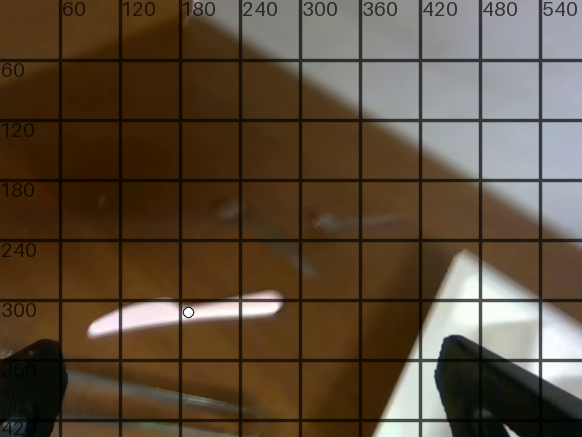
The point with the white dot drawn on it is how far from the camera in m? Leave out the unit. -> 0.366
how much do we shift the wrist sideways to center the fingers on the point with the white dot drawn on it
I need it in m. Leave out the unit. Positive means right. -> -0.062
